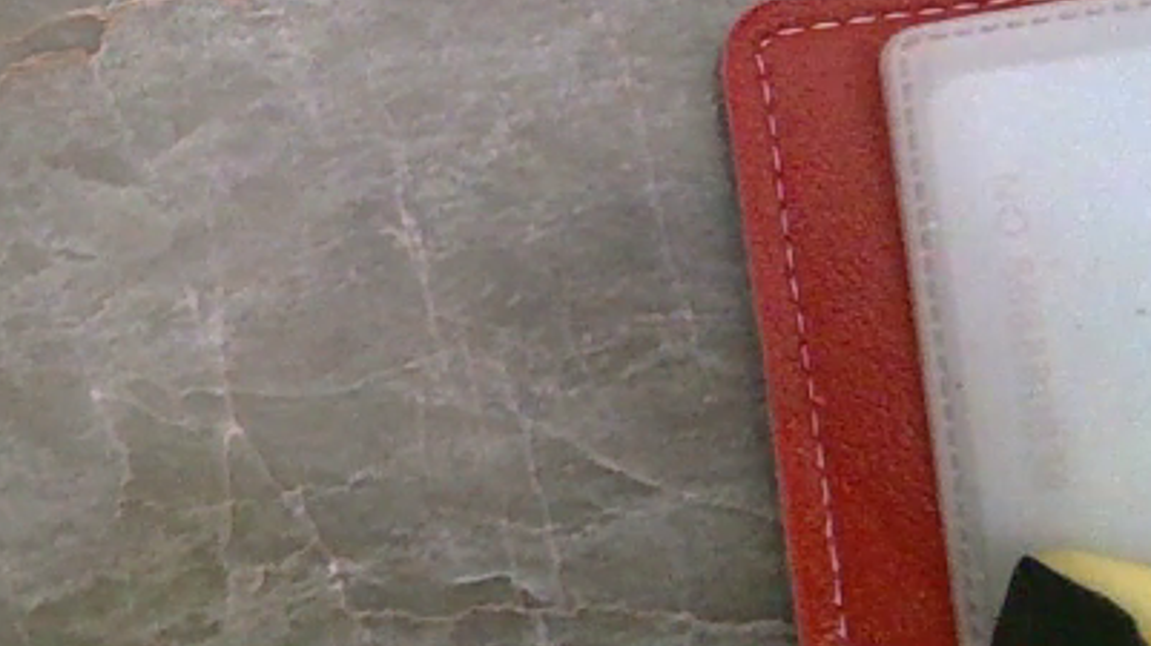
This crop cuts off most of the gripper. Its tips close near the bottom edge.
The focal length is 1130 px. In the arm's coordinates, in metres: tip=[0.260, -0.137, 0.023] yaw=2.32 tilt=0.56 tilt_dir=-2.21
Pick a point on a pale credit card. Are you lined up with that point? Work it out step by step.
Pale credit card: at (1126, 165)
Where the gripper would land: (461, 573)
Error right in the picture ≈ 0.058 m
Error up in the picture ≈ 0.037 m
Picture right, in the arm's axes = (cos(yaw), sin(yaw)) = (cos(2.32), sin(2.32)) = (-0.681, 0.732)
Picture up, in the arm's axes = (-sin(yaw), cos(yaw)) = (-0.732, -0.681)
Move = error right × picture right + error up × picture up = 0.058 × (-0.681, 0.732) + 0.037 × (-0.732, -0.681) = (-0.067, 0.017) m
Target = tip + move = (0.260, -0.137) + (-0.067, 0.017) = (0.193, -0.120) m
Length of the move = √((-0.067)² + 0.017²) = 0.069 m
Lined up (within 0.02 m)? 0.069 ≥ 0.02, so no
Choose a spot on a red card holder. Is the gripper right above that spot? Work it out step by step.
Red card holder: at (802, 58)
Where the gripper would land: (461, 573)
Error right in the picture ≈ 0.033 m
Error up in the picture ≈ 0.049 m
Picture right, in the arm's axes = (cos(yaw), sin(yaw)) = (cos(2.32), sin(2.32)) = (-0.681, 0.732)
Picture up, in the arm's axes = (-sin(yaw), cos(yaw)) = (-0.732, -0.681)
Move = error right × picture right + error up × picture up = 0.033 × (-0.681, 0.732) + 0.049 × (-0.732, -0.681) = (-0.058, -0.009) m
Target = tip + move = (0.260, -0.137) + (-0.058, -0.009) = (0.202, -0.146) m
Length of the move = √((-0.058)² + (-0.009)²) = 0.059 m
Lined up (within 0.02 m)? 0.059 ≥ 0.02, so no
